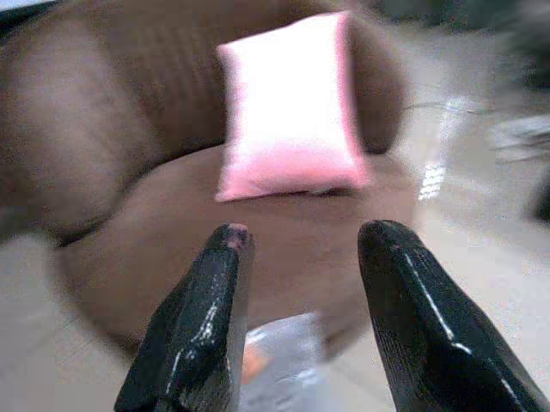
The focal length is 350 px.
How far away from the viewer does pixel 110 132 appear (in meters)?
0.763

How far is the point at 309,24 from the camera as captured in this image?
74.5cm

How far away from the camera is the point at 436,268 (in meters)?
0.071

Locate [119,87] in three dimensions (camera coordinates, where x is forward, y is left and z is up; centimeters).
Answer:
(78.2, 35.2, 26.0)

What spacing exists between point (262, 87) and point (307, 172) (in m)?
0.204

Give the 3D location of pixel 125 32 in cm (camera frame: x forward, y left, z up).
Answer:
(79.0, 34.2, 38.9)

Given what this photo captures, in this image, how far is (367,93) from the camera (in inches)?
30.65

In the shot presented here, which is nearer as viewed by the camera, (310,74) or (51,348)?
(310,74)

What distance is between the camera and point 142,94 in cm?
80.5

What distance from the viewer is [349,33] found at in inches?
30.54

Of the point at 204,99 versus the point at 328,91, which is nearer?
the point at 328,91

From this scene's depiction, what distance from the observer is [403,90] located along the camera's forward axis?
78.0 centimetres

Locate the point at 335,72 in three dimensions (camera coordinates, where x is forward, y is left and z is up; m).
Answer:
(0.698, -0.115, 0.263)

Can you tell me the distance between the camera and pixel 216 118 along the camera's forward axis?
87.0 cm

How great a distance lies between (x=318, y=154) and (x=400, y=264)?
0.576 meters

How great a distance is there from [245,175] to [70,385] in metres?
0.664

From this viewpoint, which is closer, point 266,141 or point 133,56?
point 266,141

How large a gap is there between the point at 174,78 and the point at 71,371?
747 millimetres

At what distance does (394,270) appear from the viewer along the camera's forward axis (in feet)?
0.245

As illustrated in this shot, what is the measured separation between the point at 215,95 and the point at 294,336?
0.601 meters

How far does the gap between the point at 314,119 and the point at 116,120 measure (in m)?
0.441
